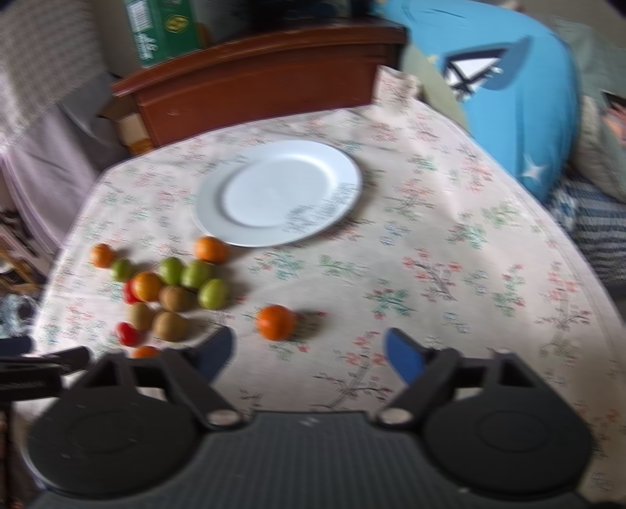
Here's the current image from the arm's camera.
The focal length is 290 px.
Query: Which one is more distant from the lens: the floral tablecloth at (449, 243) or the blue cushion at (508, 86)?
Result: floral tablecloth
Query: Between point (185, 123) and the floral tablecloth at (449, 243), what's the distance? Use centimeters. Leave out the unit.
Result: 46
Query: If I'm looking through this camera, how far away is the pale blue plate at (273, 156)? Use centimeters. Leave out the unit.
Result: 39
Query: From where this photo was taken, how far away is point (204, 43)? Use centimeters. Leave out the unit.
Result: 33
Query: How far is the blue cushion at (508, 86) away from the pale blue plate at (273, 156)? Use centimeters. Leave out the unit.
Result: 31
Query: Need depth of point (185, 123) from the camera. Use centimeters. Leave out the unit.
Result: 44
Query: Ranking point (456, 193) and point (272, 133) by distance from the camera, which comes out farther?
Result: point (272, 133)
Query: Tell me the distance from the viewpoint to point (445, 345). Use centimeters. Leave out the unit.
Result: 21
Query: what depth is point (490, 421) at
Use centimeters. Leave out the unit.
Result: 5
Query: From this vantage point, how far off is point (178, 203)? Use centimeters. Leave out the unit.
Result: 37
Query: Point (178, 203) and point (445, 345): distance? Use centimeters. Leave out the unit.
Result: 36
